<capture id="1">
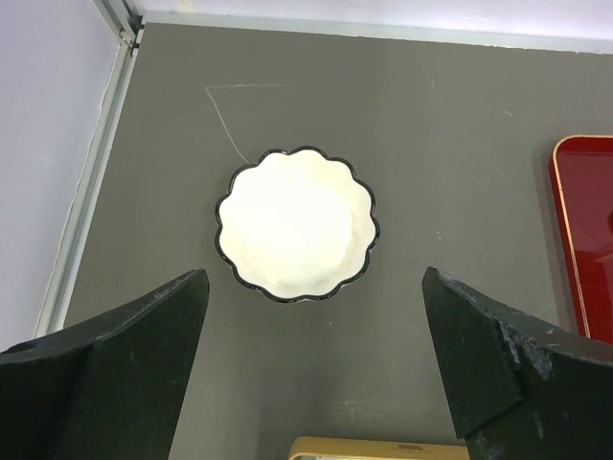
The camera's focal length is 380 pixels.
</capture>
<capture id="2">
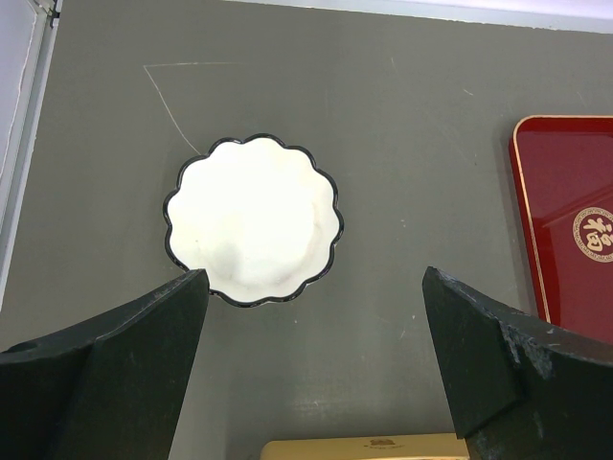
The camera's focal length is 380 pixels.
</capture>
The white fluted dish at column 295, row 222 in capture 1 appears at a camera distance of 349 mm.
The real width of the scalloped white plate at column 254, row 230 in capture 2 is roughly 135 mm.
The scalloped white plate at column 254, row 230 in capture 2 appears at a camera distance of 323 mm.
